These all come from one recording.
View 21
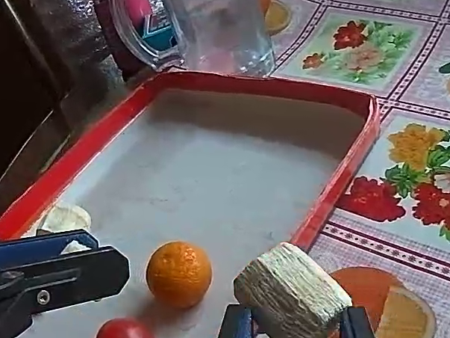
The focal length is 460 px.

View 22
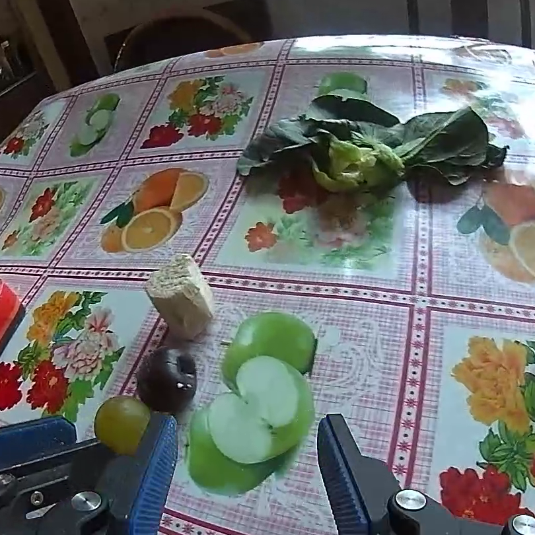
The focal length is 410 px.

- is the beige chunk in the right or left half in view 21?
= right
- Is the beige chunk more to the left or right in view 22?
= left
